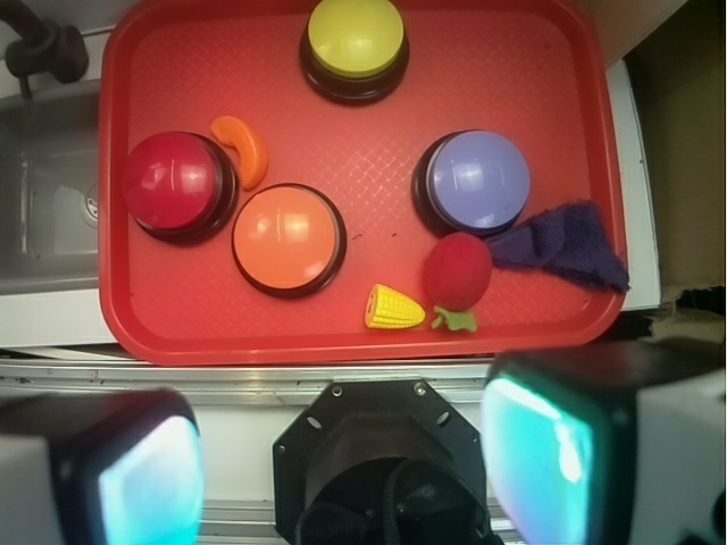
### Should I advise someone starting from the yellow corn toy to search to the right in the image for the glossy red button @ <174, 183>?
No.

### If this photo were rotated 90 degrees counterclockwise, would the yellow corn toy be below or above the glossy red button @ <174, 183>?
Above.

### Sorting by position in the frame with the lowest in the image listed first, which of the fuzzy red plush strawberry @ <457, 271> or the glossy red button @ <174, 183> comes first?
The fuzzy red plush strawberry.

